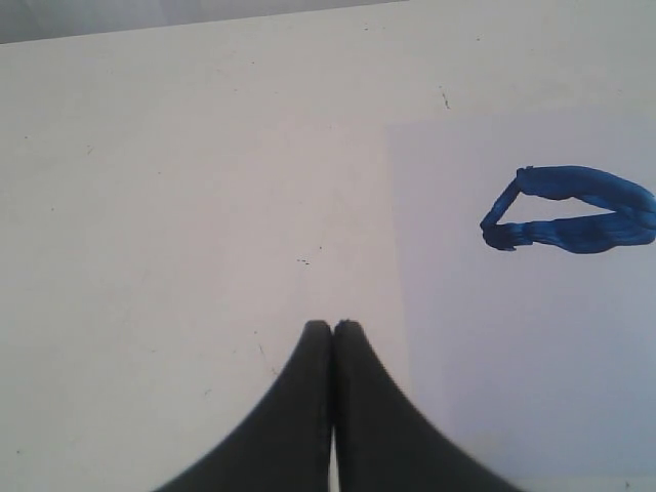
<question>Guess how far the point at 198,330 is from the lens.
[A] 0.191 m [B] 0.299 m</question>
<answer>B</answer>
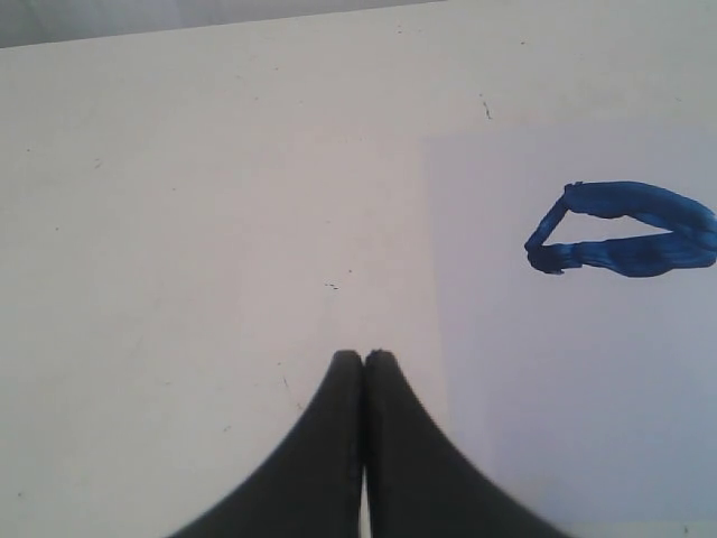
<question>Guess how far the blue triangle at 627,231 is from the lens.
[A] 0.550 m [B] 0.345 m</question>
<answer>B</answer>
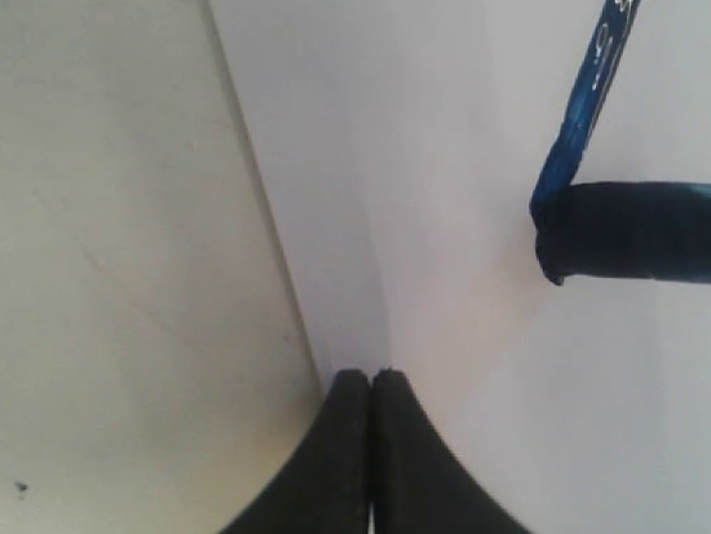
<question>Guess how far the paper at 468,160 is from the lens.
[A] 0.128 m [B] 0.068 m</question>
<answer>A</answer>
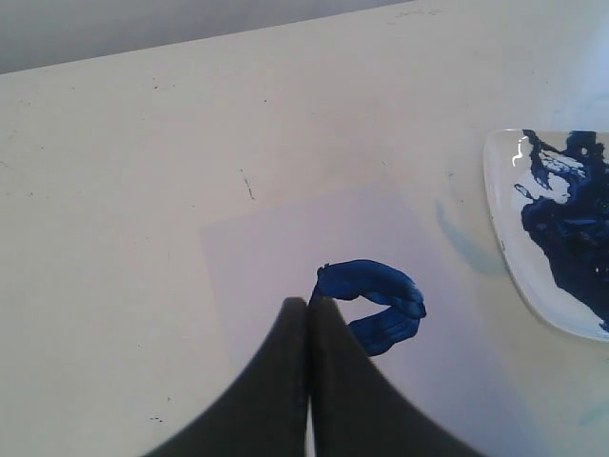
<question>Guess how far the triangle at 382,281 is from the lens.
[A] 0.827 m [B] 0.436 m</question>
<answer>B</answer>
